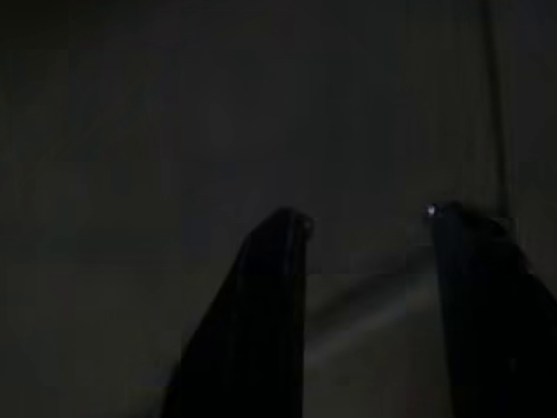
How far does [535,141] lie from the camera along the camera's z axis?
0.24 metres

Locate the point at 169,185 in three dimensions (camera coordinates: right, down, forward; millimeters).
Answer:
(-29, -7, 192)

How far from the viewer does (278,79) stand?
7.15 inches

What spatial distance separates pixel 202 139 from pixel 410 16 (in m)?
0.06

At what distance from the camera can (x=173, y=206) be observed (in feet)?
0.65

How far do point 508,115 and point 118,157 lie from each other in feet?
0.41

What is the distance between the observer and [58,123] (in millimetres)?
166

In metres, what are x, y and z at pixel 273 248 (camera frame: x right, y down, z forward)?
(-0.001, 0.005, 0.097)

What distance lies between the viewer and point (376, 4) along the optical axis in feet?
0.58

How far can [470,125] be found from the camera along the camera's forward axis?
222 millimetres

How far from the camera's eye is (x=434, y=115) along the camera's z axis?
0.21 metres

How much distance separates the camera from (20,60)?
151 millimetres

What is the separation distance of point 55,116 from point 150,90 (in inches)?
0.89

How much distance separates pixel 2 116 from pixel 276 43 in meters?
0.07

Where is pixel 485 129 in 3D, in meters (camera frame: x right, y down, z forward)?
(0.067, -0.026, 0.227)

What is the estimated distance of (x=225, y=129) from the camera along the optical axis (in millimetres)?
186
